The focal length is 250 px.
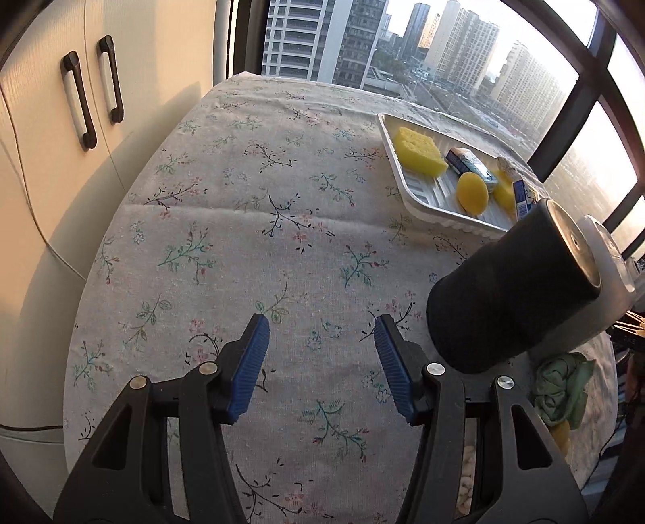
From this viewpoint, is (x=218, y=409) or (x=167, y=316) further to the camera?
(x=167, y=316)

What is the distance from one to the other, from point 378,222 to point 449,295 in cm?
9.1

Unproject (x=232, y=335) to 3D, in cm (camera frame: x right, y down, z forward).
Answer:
(-5.3, 4.7, 13.7)

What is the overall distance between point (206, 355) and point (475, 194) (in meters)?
0.290

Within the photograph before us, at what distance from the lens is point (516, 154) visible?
0.471m

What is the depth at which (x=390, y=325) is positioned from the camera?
4.10 inches

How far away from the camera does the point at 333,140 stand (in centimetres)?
27.7

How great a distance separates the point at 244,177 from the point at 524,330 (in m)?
0.245

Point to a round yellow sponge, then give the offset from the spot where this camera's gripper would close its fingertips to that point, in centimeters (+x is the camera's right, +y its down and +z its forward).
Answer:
[471, 192], offset (16.8, -10.7, 10.3)

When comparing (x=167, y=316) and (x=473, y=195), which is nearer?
(x=167, y=316)

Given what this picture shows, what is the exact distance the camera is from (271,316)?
149 millimetres

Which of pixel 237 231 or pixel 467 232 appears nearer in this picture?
pixel 237 231

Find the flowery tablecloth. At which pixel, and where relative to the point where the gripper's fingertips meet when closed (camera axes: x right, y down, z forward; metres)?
[250, 225], offset (-0.053, -0.059, 0.053)

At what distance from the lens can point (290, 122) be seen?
11.24 inches

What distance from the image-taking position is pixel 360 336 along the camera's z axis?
0.153 meters

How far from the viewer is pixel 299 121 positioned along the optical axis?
29.3 centimetres

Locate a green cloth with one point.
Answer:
[562,388]

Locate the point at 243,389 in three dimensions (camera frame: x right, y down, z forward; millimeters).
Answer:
(-27, 46, 75)

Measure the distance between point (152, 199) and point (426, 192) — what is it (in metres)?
0.277

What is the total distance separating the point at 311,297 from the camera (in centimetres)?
16.2
